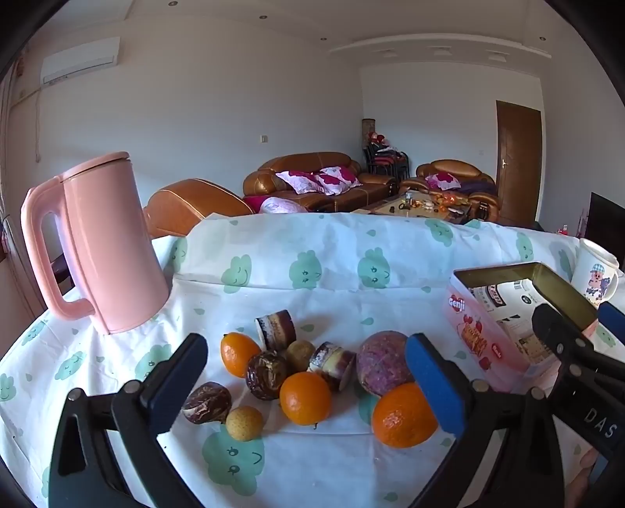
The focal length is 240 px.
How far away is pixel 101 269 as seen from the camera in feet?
0.665

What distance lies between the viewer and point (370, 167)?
12.602 feet

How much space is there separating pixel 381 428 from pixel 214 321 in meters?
0.204

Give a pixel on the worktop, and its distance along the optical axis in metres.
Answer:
(313, 469), 0.113 metres

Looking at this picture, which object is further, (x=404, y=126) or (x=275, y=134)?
(x=404, y=126)

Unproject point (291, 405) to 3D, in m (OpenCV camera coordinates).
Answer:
(-0.009, 0.091, 0.139)

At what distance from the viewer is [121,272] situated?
8.88 inches

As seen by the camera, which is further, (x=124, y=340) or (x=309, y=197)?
(x=309, y=197)

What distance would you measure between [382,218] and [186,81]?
2557 mm

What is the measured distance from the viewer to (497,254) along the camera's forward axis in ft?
0.929

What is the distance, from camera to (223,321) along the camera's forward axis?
0.249 m

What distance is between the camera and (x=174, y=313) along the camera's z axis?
25.6 cm

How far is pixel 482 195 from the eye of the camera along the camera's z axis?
2486 mm

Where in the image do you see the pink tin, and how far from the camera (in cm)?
[469, 336], 18.5 cm

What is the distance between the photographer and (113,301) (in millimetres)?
222

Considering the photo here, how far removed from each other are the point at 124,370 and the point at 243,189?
8.587 feet

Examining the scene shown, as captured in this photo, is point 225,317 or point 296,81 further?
point 296,81

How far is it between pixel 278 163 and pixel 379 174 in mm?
1969

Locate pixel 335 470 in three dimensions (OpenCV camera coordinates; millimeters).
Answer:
(19, 129, 111)
